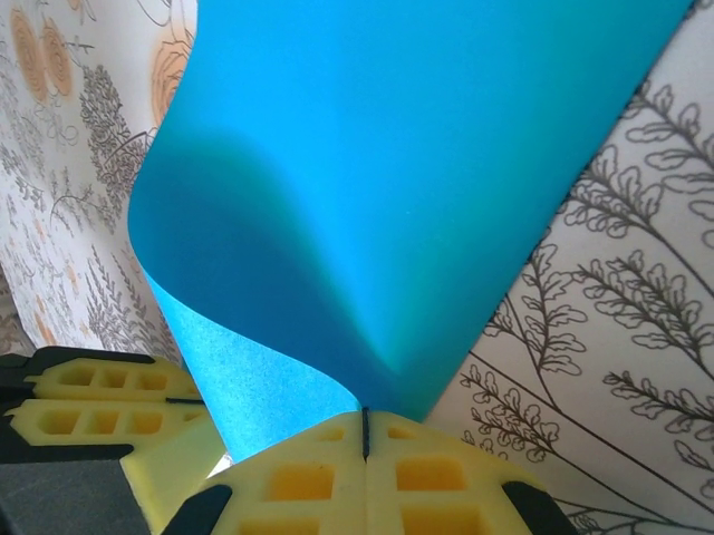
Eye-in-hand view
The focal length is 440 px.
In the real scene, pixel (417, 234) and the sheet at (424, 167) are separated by 1 cm, point to point.
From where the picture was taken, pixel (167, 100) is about 13 cm away.
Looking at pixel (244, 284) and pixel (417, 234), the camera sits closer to pixel (417, 234).
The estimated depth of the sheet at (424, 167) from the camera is 7 cm.
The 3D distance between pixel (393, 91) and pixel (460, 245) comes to 3 cm.
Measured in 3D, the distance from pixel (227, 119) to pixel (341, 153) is 3 cm.
